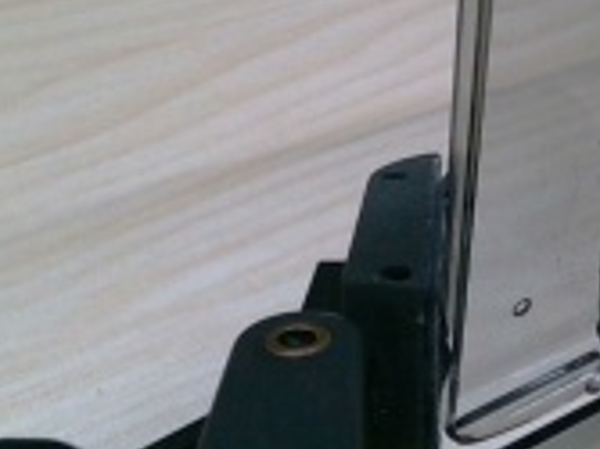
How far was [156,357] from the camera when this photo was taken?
17.6cm

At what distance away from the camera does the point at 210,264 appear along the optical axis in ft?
0.625

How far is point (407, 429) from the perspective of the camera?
83mm

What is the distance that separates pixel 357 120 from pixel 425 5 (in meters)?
0.059

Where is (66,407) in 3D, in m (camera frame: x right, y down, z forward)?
(-0.045, 0.037, 0.169)

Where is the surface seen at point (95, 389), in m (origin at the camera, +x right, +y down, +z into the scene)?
(-0.040, 0.034, 0.171)

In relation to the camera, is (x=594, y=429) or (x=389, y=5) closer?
(x=594, y=429)

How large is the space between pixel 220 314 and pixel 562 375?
0.089 meters

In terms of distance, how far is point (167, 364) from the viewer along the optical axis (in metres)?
0.175

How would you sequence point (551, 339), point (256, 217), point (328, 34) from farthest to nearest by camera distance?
point (328, 34)
point (256, 217)
point (551, 339)

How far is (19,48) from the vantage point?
23.2 cm

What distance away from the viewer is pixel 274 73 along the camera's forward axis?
0.756 ft

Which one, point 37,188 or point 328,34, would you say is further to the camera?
point 328,34

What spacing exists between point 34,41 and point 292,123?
0.075 meters

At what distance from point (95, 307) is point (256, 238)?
0.038m

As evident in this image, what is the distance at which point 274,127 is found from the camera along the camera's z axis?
218 millimetres

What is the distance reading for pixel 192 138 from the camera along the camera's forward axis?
8.43 inches

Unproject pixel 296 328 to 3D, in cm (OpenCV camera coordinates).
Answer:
(0.0, 1.0, 7.7)

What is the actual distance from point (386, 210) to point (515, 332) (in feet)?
0.091

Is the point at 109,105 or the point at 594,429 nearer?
the point at 594,429

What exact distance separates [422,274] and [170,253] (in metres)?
0.120

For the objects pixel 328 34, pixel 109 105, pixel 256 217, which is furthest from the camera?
pixel 328 34

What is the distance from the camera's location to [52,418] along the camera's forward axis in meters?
0.168
